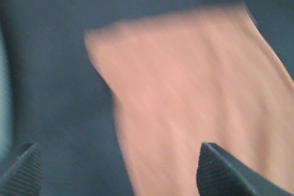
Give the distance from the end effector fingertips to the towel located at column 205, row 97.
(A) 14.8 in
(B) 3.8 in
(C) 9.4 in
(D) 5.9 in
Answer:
A
